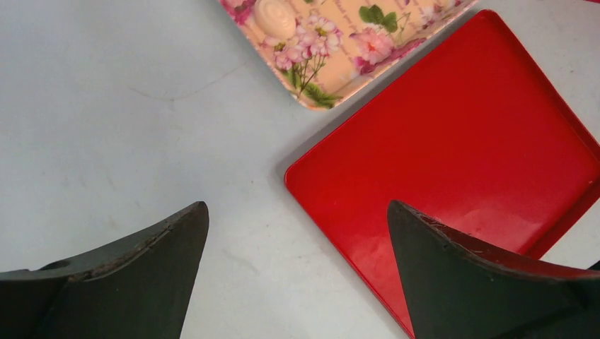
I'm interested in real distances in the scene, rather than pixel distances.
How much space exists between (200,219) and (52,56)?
209 millimetres

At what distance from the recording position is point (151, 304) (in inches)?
3.61

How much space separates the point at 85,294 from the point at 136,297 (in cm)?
2.1

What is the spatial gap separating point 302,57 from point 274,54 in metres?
0.024

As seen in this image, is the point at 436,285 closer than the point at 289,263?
Yes

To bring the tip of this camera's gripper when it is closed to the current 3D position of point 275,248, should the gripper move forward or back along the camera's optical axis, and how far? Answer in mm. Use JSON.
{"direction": "forward", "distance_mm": 96}

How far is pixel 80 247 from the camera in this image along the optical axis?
22.7 cm

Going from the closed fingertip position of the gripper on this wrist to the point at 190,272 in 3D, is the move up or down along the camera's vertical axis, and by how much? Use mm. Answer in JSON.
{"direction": "down", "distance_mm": 24}

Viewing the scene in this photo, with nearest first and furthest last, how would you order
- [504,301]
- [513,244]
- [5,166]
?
[504,301]
[5,166]
[513,244]

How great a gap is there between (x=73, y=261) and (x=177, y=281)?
0.040 m

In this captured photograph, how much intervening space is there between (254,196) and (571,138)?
301 mm

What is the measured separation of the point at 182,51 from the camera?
9.67 inches

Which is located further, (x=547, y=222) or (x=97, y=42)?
(x=547, y=222)

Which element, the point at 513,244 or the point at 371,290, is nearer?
the point at 371,290

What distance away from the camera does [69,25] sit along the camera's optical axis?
0.236 m

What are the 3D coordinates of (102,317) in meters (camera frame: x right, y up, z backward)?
(-0.046, -0.034, -0.069)

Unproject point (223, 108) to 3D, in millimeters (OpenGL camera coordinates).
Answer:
(-64, 50, -247)

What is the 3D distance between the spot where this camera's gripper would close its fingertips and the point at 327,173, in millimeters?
106

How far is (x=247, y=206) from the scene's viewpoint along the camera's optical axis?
244 millimetres

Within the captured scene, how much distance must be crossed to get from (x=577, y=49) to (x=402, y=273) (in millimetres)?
324

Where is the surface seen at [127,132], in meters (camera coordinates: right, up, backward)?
(-0.137, 0.030, -0.237)

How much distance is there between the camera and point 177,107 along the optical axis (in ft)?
0.795

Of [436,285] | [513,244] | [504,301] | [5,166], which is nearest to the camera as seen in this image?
[504,301]

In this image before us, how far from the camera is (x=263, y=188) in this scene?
24.7 centimetres

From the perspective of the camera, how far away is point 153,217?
0.235 metres

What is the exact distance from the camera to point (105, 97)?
0.236 meters

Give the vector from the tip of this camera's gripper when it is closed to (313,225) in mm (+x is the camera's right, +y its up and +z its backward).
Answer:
(12, -28, -101)
